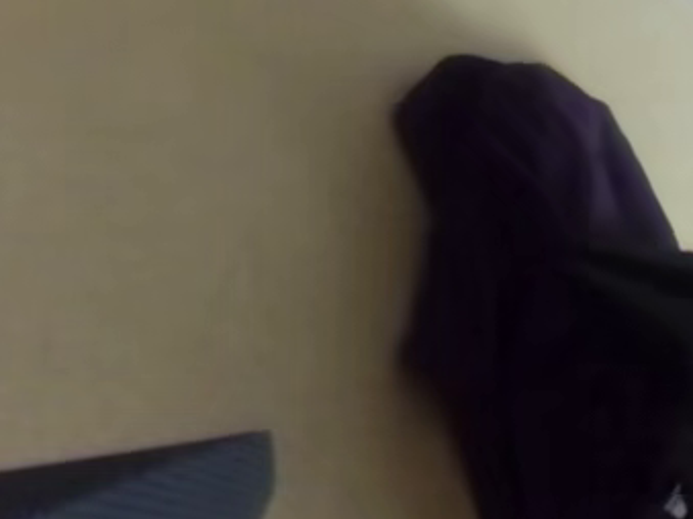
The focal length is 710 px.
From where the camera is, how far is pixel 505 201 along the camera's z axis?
287mm

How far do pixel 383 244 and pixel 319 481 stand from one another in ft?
0.334

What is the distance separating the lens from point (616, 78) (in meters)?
0.410

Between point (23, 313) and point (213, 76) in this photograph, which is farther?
point (213, 76)

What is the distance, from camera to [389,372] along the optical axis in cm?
28.4

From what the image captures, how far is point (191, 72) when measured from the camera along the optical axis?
0.276 m

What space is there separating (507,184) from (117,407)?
0.176 meters

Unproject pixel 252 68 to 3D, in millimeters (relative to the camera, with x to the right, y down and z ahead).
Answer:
(-41, -80, 290)

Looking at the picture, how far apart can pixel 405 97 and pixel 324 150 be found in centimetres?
5.1

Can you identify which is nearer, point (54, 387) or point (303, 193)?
point (54, 387)

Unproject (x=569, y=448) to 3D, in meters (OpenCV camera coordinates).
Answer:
(0.090, 0.078, 0.272)

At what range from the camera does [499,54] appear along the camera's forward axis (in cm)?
36.4

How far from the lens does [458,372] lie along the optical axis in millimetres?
287

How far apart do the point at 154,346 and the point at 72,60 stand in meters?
0.114

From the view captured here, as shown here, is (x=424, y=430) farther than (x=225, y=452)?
Yes

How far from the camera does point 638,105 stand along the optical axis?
1.362 feet

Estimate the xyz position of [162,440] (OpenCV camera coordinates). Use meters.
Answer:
(-0.065, 0.062, 0.235)

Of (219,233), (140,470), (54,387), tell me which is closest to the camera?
(140,470)

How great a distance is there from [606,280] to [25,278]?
21.2cm

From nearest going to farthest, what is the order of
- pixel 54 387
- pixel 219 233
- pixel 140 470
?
pixel 140 470
pixel 54 387
pixel 219 233

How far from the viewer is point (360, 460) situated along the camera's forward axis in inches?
10.55

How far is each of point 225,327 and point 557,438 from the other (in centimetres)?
14.0

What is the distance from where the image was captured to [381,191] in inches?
12.02
